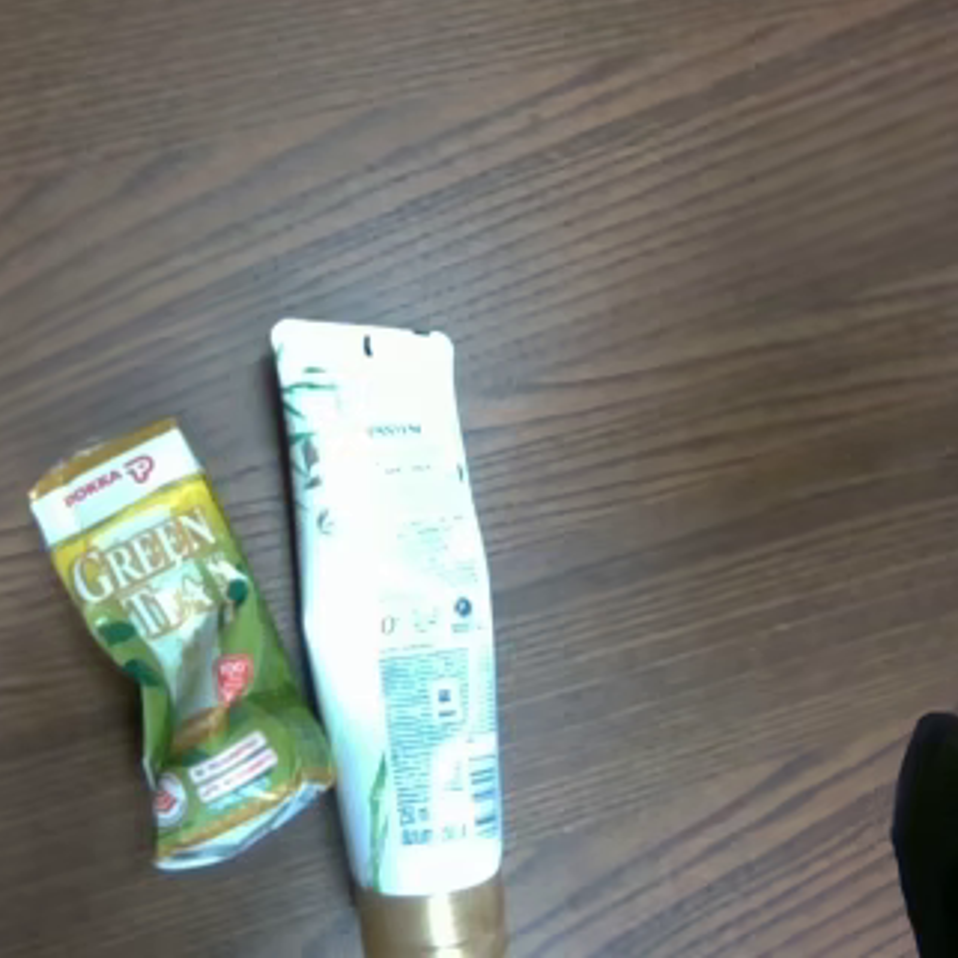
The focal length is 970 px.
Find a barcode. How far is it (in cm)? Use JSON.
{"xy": [481, 780], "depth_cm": 30.7}
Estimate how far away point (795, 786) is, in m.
0.361
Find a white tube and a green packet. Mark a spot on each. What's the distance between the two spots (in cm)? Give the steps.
White tube: pixel (395, 589), depth: about 31.7 cm
Green packet: pixel (150, 568), depth: about 29.9 cm
Gap in the image plane: about 7.6 cm
Depth gap = 31.7 - 29.9 = 1.8 cm
Straight-line distance = sqrt(gap in the image plane^2 + depth gap^2) = sqrt(7.6^2 + 1.8^2) = 7.8 cm
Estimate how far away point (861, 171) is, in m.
0.401
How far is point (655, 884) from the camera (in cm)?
34.9
